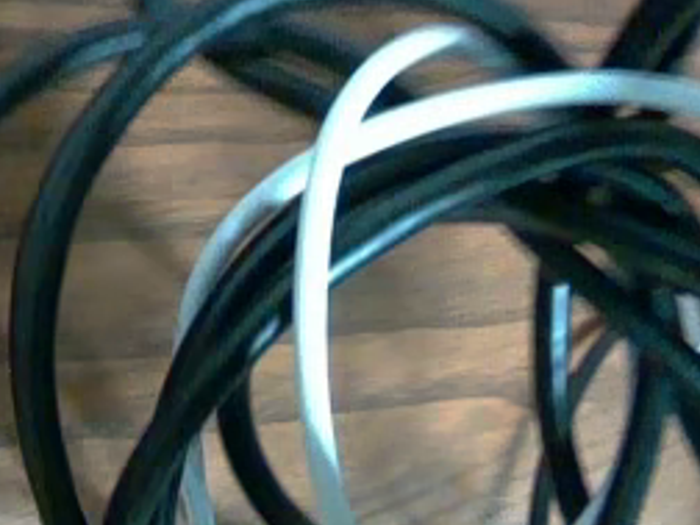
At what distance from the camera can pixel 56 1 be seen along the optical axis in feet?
0.42

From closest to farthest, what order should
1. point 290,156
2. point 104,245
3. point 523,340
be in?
1. point 104,245
2. point 290,156
3. point 523,340

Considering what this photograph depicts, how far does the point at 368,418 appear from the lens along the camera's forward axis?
17.4 cm

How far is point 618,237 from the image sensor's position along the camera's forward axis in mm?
114

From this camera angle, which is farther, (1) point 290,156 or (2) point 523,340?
(2) point 523,340

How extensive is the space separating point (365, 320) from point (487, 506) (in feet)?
0.19

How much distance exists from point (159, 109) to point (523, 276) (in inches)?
3.83

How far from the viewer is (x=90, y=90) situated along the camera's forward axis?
5.22 inches

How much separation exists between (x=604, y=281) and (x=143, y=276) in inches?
2.64

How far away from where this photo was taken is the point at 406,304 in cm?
18.0

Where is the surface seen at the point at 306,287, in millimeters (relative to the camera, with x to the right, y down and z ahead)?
(-5, 3, 96)

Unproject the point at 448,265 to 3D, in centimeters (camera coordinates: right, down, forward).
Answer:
(1.9, 0.1, 18.8)

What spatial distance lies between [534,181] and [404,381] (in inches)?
3.01

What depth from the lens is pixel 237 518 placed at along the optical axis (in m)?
0.15

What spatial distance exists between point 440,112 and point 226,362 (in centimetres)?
3.7

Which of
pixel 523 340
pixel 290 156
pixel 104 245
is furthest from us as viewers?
pixel 523 340

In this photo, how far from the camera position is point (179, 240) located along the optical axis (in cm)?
14.4

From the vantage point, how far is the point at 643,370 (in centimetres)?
13.0

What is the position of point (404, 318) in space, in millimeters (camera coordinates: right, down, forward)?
(10, 11, 180)

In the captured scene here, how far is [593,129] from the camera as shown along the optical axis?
0.11 meters

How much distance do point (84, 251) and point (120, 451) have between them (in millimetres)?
32

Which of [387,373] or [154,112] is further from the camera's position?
[387,373]
